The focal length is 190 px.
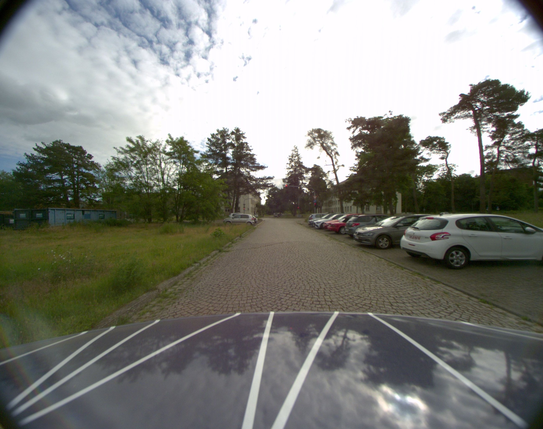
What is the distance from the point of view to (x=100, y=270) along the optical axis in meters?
4.72

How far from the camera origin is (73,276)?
416 centimetres

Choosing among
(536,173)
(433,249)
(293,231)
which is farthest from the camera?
(536,173)

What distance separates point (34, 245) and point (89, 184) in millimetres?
52466

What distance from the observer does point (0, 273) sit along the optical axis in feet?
15.4

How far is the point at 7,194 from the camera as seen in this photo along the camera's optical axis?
144ft

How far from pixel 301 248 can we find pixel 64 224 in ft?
56.9

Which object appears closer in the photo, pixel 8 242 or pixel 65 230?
pixel 8 242

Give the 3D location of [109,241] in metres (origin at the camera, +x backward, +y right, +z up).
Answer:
(-11.10, -9.48, -1.43)

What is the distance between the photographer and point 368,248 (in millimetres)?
8814

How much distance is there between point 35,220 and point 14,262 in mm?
12216

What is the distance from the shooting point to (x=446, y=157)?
40.2 m

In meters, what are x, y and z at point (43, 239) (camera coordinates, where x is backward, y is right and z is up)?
(-11.25, -13.54, -1.34)

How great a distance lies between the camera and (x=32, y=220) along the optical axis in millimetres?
14267

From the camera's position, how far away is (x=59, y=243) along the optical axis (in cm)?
1026

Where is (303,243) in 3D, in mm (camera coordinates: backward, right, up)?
(-10298, 1680, -1431)

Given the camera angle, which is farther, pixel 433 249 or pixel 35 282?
pixel 433 249

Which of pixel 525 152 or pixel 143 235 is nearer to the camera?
pixel 143 235

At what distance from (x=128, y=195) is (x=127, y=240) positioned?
10058 mm

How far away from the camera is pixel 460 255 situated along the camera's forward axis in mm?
5089

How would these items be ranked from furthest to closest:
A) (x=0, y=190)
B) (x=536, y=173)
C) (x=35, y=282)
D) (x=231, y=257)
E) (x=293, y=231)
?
(x=0, y=190) > (x=536, y=173) > (x=293, y=231) > (x=231, y=257) > (x=35, y=282)

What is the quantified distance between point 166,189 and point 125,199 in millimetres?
4111

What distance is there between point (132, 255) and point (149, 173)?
19.5m
